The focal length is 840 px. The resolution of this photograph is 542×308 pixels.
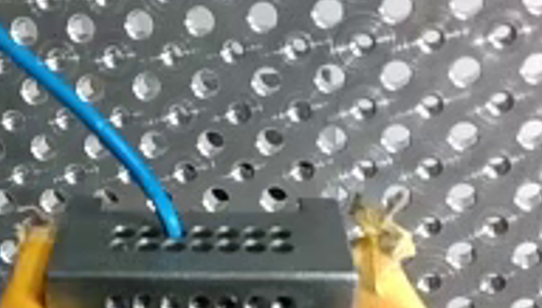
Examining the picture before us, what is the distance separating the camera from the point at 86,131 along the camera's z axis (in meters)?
0.29

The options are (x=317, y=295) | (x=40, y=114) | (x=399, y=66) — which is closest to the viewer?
(x=317, y=295)

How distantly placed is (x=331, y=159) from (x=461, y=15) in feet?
0.19

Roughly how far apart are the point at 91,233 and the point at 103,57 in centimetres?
16.3

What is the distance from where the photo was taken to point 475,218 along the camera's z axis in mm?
279

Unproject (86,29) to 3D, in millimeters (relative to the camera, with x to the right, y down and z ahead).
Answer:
(-61, -41, 278)

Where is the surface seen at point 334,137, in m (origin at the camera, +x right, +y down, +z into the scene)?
(0.020, -0.005, 0.277)

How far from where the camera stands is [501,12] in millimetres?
258

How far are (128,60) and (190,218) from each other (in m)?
0.16

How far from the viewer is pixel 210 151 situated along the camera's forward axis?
0.937 feet

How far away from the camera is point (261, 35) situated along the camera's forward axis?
0.884ft

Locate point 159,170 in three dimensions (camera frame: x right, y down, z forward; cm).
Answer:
(-3.8, 0.6, 28.8)

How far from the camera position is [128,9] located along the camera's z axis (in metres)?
0.27

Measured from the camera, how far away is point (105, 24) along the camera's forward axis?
0.902ft

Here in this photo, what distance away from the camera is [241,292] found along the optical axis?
11.7 centimetres

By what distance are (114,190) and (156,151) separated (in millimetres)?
22

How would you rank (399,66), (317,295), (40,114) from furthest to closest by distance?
(40,114)
(399,66)
(317,295)

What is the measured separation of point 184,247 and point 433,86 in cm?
16.1

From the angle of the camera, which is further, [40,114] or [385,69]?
[40,114]

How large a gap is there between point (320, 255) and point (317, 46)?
15.5cm

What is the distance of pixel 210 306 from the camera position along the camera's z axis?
0.12 meters

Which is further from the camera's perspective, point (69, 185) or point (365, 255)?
point (69, 185)

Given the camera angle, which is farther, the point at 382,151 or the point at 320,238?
the point at 382,151
